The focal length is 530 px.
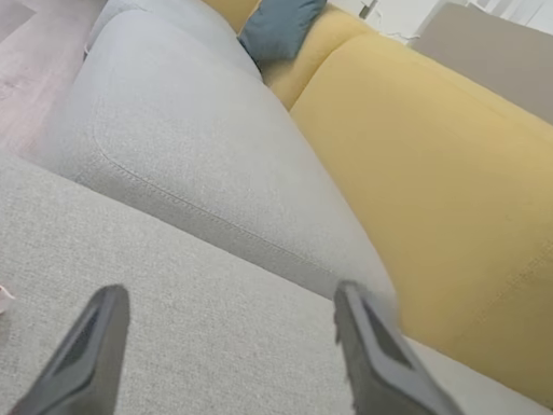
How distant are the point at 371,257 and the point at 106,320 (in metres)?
0.816

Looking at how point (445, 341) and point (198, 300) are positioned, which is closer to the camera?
point (198, 300)

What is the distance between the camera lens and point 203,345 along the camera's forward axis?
348mm

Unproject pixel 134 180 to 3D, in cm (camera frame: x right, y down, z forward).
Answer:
(-17.3, -3.3, 63.4)

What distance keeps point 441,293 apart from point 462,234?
0.341 feet

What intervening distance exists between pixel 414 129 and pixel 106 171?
0.711 metres

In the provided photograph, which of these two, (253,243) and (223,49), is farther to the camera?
(223,49)

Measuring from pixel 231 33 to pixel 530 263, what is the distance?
1.719 m

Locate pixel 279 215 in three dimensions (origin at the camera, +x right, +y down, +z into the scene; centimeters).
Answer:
(0.4, 1.2, 75.7)

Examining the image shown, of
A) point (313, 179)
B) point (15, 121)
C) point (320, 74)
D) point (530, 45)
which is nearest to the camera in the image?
point (313, 179)

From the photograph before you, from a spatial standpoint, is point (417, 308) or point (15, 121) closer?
point (417, 308)

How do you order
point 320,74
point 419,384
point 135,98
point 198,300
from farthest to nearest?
point 320,74 → point 135,98 → point 198,300 → point 419,384

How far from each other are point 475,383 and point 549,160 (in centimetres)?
39.9

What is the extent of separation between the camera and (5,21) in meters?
1.879

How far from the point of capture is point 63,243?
357 millimetres

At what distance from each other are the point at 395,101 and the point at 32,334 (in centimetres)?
110.7

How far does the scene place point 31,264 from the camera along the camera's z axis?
1.038 ft

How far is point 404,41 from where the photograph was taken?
202.6cm

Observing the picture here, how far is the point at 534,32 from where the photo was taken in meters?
1.466

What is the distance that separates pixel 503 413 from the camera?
580 millimetres

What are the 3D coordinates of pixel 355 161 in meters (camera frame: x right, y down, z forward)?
(0.180, -0.105, 1.256)

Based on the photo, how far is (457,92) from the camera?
3.688 ft

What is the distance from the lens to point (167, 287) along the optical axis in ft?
1.260
